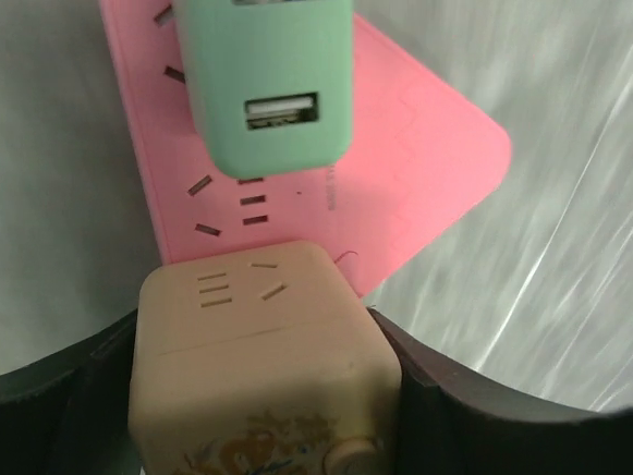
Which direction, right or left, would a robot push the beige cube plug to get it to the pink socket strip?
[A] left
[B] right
[B]
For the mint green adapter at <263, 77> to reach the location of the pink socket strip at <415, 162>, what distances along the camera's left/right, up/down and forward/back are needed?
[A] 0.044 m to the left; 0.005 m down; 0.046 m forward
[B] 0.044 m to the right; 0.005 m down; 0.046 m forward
[B]
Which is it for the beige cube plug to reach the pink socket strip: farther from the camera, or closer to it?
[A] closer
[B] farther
[B]
